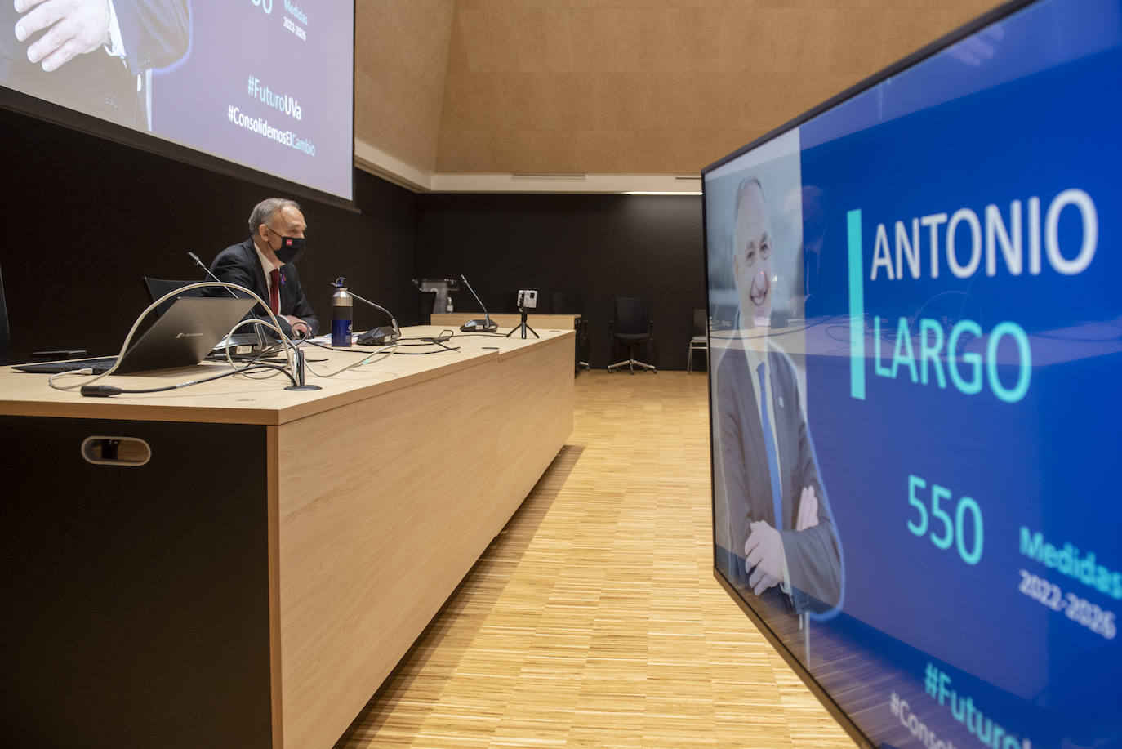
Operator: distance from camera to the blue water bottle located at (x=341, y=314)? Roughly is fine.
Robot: 3.8 metres.
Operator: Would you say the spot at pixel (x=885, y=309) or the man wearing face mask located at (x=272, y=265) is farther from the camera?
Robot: The man wearing face mask located at (x=272, y=265).
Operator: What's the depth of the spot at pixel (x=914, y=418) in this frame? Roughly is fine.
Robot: 1.3 metres.
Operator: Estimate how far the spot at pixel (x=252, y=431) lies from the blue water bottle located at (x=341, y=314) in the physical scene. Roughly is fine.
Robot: 1.7 metres.
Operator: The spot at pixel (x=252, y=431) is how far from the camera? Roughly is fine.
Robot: 2.1 metres.
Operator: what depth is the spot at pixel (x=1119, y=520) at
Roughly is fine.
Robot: 1.2 metres.
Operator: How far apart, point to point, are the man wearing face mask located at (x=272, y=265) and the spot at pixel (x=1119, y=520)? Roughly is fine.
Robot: 4.0 metres.
